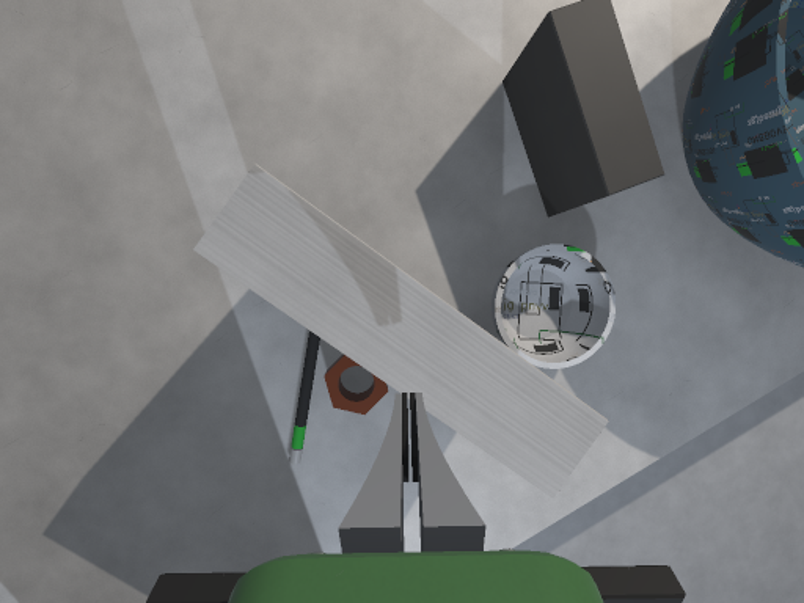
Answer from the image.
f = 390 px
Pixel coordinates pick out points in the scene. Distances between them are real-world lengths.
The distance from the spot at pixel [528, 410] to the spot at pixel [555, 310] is 148 mm.
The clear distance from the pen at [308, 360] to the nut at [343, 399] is 8 mm.
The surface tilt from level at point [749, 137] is 82 deg.
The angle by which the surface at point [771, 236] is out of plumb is 17 deg.
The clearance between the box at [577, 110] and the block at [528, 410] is 103 mm.
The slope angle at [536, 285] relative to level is 0 deg.
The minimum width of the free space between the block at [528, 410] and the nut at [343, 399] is 11 mm.
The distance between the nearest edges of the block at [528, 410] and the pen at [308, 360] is 5 mm.
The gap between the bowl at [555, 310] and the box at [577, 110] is 23 mm.
